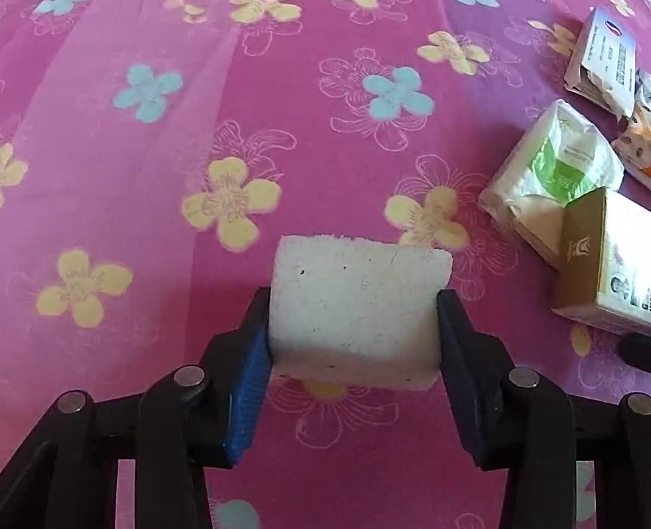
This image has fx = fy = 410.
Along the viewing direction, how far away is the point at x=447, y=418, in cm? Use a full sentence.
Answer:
The camera sees the point at x=447, y=418 at a depth of 14.3 centimeters.
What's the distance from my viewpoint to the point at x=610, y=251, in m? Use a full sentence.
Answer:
The camera is separated from the point at x=610, y=251 by 0.129 meters.
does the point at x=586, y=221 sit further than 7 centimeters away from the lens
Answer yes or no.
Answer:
Yes.
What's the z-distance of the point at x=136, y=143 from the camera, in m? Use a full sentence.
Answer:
From the lens, the point at x=136, y=143 is about 0.169 meters away.
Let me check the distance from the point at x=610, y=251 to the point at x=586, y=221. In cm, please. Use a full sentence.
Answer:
Measured in 3D, the distance from the point at x=610, y=251 to the point at x=586, y=221 is 1.9 centimeters.
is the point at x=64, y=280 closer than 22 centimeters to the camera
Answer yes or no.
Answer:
Yes.
